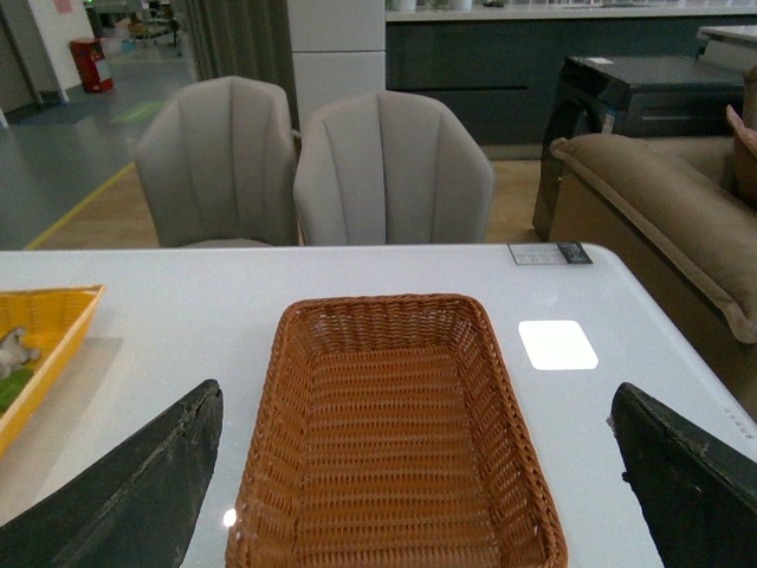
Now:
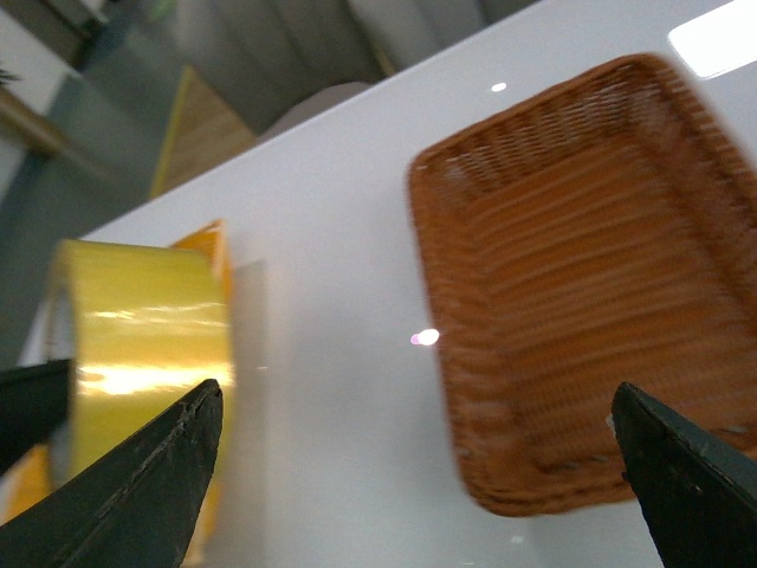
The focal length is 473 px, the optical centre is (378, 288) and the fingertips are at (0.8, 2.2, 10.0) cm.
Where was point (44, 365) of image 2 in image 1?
out of view
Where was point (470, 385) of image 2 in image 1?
[266, 486]
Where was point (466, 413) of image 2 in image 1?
[254, 507]
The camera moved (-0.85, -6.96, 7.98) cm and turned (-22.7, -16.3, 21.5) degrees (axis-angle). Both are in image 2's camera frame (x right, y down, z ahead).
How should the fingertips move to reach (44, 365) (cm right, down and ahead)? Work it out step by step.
In image 1: out of view, so can't triangulate
Depth by eye ≈ 19.5 cm
Right of the camera ≈ -14.0 cm
Down from the camera ≈ 3.2 cm
From the fingertips = (right, down, depth) - fingertips = (-14.0, 3.2, 19.5) - (0.8, 2.2, 10.0) = (-14.8, 1.0, 9.5) cm
Would the fingertips close on that exact spot? no
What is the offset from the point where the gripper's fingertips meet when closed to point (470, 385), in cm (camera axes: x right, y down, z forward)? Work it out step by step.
In image 1: (266, 486)
Lens distortion: small
With the camera's turn undone = (266, 486) rotated by (22.7, 16.3, -21.5) degrees = (444, 290)
Shift in y = 290 - 385 = -95 px
Pixels from centre = 290 - 288 = 2 px
Depth = (focal length * move down - pixels from centre * move ahead) / shift = (473 * (-6.96) - 2 * 7.98) / (-95) = (-3292.08 - 15.96) / (-95) = -3308.04 / (-95) = 34.8 cm
Right of the camera = (x - centre x) * depth / focal length = (470 - 378) * 34.8 / 473 = 6.8 cm
Down from the camera = (y - centre y) * depth / focal length = (385 - 288) * 34.8 / 473 = 7.1 cm
From the fingertips = (right, down, depth) - fingertips = (6.8, 7.1, 34.8) - (0.8, 2.2, 10.0) = (6.0, 4.9, 24.8) cm
Would the fingertips close on that exact spot? no
